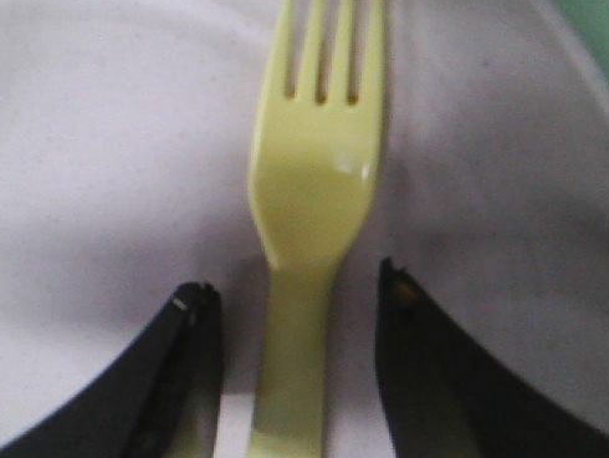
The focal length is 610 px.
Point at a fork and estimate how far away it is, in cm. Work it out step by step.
Pixel: (315, 156)
Edge pixels: (254, 216), (359, 229)
Size in the image = √((359 − 254)² + (229 − 216)²) = 106 px
True size ≈ 2.1 cm
Depth = focal length × true size / size in the image = 610 × 2.1 / 106 = 12.1 cm
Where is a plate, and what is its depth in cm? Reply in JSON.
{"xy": [107, 4], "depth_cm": 12.2}
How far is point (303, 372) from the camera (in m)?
0.124
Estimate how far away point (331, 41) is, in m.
0.119
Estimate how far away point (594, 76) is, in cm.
9.9
